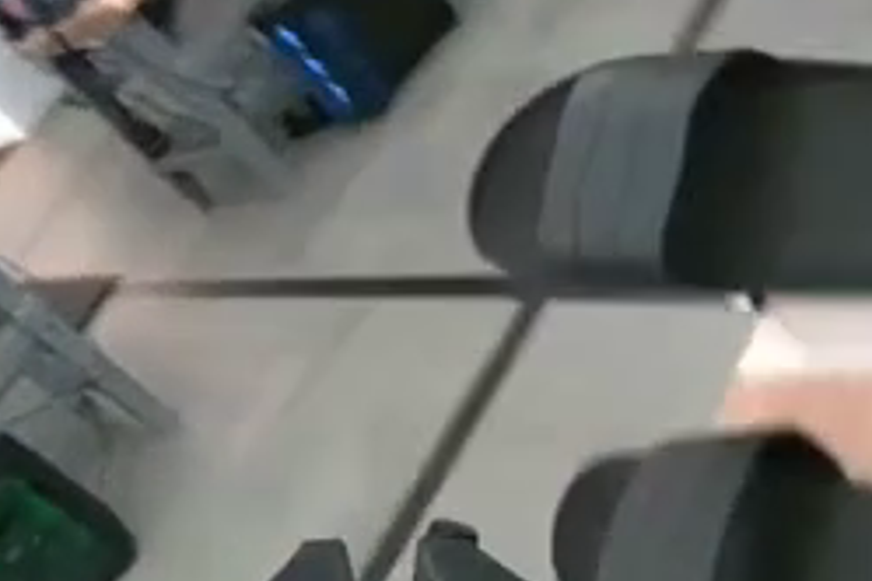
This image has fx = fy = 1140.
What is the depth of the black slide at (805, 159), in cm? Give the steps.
Physical size ≈ 9.0 cm
Opposite edges: (803, 293), (807, 65)
Apparent size = √((807 − 803)² + (293 − 65)²) = 228 px
Depth = focal length × physical size / apparent size = 1140 × 9.0 / 228 = 45.0 cm
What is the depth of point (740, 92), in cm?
44.8
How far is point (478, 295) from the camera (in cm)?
267.0
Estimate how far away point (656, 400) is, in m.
2.064
